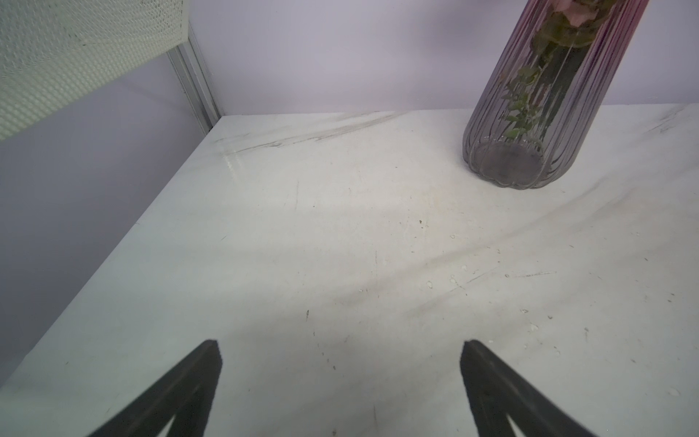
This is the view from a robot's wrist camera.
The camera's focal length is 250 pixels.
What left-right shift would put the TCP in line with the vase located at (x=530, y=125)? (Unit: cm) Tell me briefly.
16 centimeters to the right, approximately.
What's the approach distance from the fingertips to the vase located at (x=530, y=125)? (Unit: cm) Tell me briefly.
Around 16 centimeters to go.
